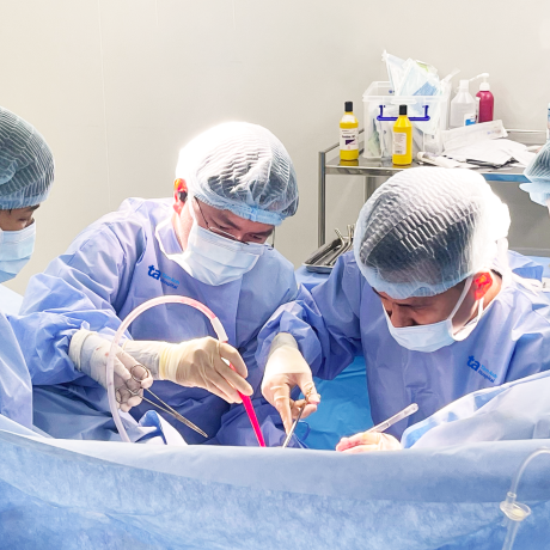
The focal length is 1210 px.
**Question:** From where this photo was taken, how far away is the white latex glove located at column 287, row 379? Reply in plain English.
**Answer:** I'd say 2.03 metres.

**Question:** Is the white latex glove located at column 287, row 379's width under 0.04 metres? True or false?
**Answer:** false

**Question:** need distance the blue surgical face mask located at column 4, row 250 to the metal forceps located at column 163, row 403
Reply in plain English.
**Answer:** 0.45 metres or so.

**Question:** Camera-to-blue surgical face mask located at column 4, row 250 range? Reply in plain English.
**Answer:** Approximately 1.86 metres.

